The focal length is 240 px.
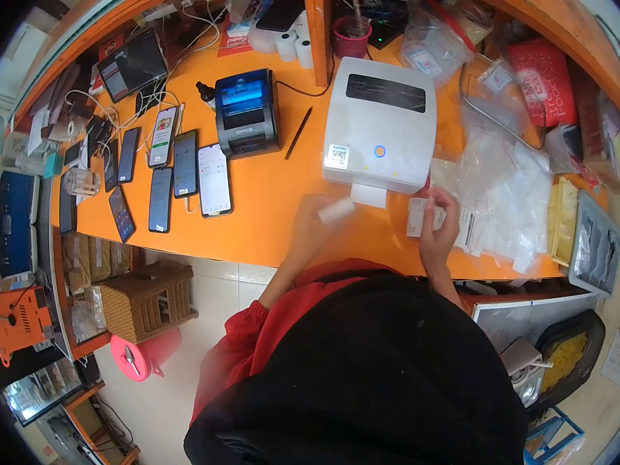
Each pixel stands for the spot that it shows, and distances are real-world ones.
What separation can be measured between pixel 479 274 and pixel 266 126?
22.66 inches

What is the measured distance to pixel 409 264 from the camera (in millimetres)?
467

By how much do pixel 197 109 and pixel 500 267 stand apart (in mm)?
868

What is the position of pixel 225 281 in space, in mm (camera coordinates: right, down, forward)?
(-506, 293, 1351)

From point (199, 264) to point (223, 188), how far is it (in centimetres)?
100.2

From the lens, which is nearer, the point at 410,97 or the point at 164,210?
the point at 410,97

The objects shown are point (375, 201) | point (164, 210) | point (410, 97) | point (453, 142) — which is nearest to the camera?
point (410, 97)

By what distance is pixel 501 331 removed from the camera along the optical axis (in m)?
0.428

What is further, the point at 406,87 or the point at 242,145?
the point at 242,145

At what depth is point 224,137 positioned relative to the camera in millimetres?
437

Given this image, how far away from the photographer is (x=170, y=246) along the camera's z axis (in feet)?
1.732

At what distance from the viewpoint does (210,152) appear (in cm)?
50.7

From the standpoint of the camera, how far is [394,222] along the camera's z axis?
19.13 inches

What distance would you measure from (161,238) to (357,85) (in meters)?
0.556

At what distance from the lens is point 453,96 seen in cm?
45.2

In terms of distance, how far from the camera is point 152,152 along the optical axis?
0.516 m

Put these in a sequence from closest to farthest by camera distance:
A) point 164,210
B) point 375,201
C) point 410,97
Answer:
point 410,97
point 375,201
point 164,210

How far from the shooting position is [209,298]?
1340mm

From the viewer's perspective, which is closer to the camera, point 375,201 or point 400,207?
point 375,201

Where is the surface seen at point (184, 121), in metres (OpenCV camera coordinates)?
(-0.332, -0.286, 0.516)

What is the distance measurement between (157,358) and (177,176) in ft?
3.969

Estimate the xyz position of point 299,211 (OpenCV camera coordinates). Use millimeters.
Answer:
(-18, -37, 413)

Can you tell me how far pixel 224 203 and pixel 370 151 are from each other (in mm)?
332
